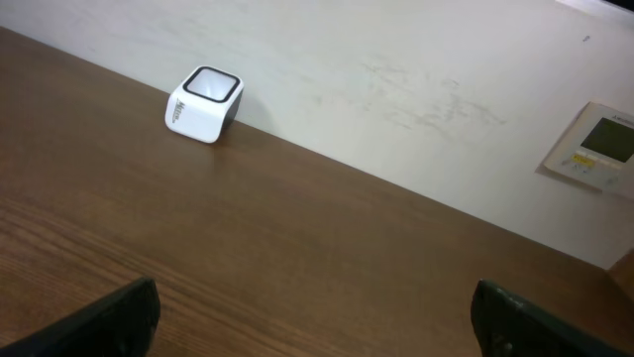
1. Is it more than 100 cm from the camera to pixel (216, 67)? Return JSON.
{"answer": false}
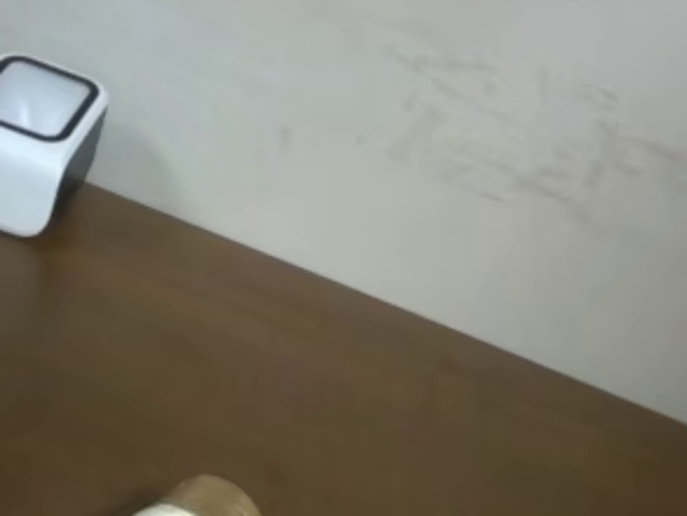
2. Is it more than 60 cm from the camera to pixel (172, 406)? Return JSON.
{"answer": false}
